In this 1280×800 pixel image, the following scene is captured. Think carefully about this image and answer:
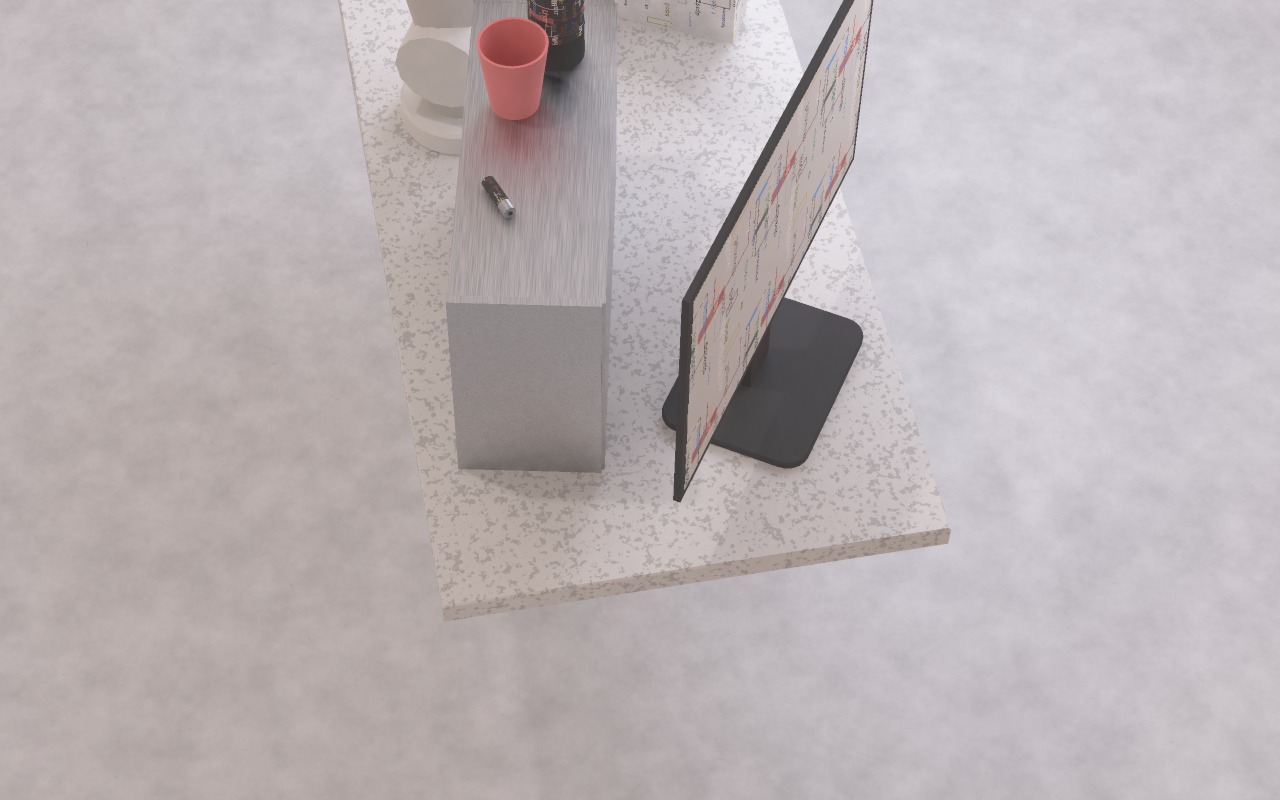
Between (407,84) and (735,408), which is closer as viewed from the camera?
(735,408)

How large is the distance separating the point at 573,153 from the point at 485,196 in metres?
0.108

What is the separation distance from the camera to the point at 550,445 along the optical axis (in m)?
2.631

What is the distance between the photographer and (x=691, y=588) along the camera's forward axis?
3.320m

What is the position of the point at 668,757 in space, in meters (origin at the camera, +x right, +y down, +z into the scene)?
(0.036, 0.456, 3.165)

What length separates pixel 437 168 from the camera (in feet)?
9.621

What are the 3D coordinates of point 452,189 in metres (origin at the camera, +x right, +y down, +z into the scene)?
(-0.220, -0.247, 2.913)

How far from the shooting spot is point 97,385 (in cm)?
351.2

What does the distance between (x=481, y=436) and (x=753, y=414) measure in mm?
304

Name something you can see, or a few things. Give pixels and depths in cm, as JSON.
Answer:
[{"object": "monitor", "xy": [736, 301], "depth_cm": 246.1}, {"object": "battery", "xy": [498, 196], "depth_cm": 251.3}]

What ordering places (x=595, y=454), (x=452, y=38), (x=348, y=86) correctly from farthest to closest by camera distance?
(x=348, y=86), (x=452, y=38), (x=595, y=454)

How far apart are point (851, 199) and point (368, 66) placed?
3.188ft

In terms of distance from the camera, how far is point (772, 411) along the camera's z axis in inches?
106.67

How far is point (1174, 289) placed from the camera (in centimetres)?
364.8

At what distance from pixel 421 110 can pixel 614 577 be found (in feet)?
2.220

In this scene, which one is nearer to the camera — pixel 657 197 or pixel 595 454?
pixel 595 454

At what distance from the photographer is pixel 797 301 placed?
2807 millimetres

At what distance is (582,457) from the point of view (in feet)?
8.684
